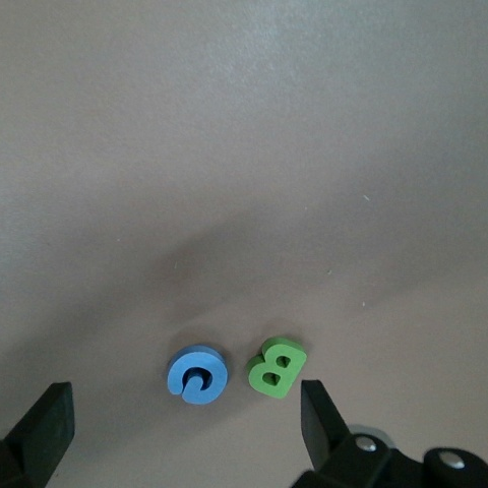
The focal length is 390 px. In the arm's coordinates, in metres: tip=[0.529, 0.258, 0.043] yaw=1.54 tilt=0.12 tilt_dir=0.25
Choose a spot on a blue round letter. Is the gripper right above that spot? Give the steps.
Blue round letter: pixel (194, 374)
Where the gripper would land: (188, 336)
Error right in the picture ~ 0.003 m
Error up in the picture ~ -0.020 m
Picture right, in the arm's axes = (cos(yaw), sin(yaw)) = (cos(1.54), sin(1.54)) = (0.031, 1.000)
Picture up, in the arm's axes = (-sin(yaw), cos(yaw)) = (-1.000, 0.031)
Move = error right * picture right + error up * picture up = 0.003 * (0.031, 1.000) + (-0.020) * (-1.000, 0.031) = (0.020, 0.002) m
Goal = tip + move = (0.529, 0.258) + (0.020, 0.002) = (0.549, 0.260) m
Length of the move = sqrt(0.020**2 + 0.002**2) = 0.02010 m
Lined up (within 0.02 m)? 0.02010 >= 0.02, so no
